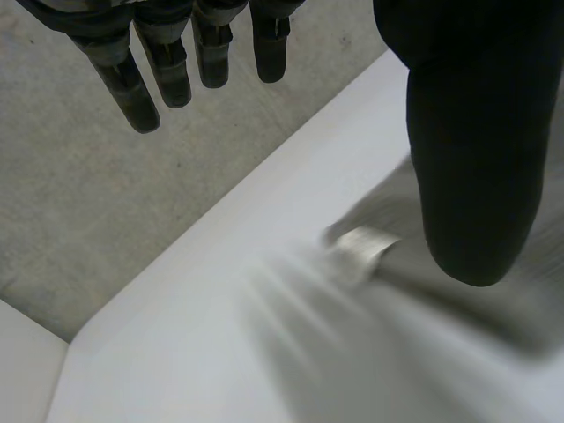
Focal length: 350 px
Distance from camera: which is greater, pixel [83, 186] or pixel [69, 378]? pixel [83, 186]
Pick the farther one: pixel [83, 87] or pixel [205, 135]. pixel [205, 135]
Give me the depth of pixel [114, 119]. 57.2 cm
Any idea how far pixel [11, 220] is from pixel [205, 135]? 34.2 cm
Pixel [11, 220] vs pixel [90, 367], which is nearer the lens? pixel [90, 367]
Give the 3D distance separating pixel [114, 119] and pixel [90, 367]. 38.2 cm
